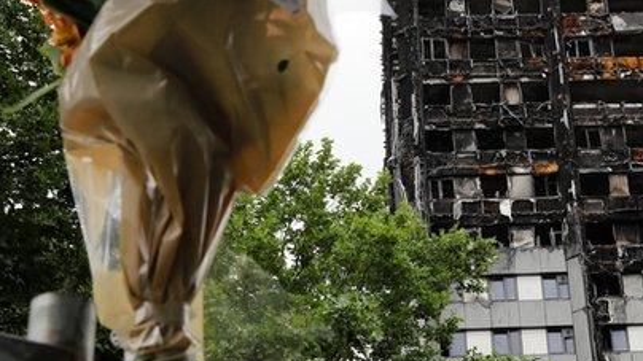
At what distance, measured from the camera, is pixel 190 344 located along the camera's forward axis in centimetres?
352

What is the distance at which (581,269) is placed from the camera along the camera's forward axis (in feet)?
181

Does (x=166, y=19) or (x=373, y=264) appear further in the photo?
(x=373, y=264)

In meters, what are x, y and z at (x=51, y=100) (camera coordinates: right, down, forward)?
(-2.90, -0.87, 13.49)

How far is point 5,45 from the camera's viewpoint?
42.9 feet

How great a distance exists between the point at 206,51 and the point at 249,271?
0.82 metres

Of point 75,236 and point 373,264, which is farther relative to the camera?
point 373,264

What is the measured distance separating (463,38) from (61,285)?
166 ft

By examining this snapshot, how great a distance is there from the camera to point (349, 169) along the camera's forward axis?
24.6 metres

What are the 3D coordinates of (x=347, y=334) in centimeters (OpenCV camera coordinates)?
(45, 256, 2048)

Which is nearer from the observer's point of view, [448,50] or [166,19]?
[166,19]

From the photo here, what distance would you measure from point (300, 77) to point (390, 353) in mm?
19319

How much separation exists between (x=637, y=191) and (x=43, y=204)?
49.6m

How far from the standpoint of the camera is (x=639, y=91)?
6181 centimetres

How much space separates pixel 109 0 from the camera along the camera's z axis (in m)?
3.59

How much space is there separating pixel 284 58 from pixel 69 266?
31.1 ft

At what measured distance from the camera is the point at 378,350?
22.7 metres

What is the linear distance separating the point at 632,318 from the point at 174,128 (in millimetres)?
53394

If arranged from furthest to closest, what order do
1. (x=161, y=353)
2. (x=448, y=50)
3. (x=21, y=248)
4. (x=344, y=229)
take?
(x=448, y=50)
(x=344, y=229)
(x=21, y=248)
(x=161, y=353)

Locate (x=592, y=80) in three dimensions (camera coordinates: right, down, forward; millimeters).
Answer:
(13802, -5091, 61054)

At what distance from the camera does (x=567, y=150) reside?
192 feet

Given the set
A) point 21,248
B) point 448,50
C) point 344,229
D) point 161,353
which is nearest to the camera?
point 161,353

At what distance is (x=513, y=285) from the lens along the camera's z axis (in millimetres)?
55492
